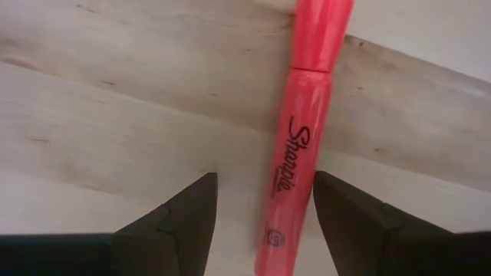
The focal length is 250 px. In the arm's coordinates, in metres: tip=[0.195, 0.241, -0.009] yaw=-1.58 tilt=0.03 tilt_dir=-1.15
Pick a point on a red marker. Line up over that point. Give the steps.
Red marker: pixel (323, 14)
Going straight down, the gripper lands at: (269, 181)
Offset right in the picture: about 0.012 m
Offset up in the picture: about 0.064 m
Picture right, in the arm's axes = (cos(yaw), sin(yaw)) = (cos(-1.58), sin(-1.58)) = (-0.009, -1.000)
Picture up, in the arm's axes = (-sin(yaw), cos(yaw)) = (1.000, -0.009)
Move = offset right * picture right + offset up * picture up = 0.012 * (-0.009, -1.000) + 0.064 * (1.000, -0.009) = (0.064, -0.013) m
Goal = tip + move = (0.195, 0.241) + (0.064, -0.013) = (0.259, 0.228) m
Length of the move = sqrt(0.064^2 + (-0.013)^2) = 0.065 m
Lined up before moving (within 0.02 m)? 0.065 >= 0.02, so no
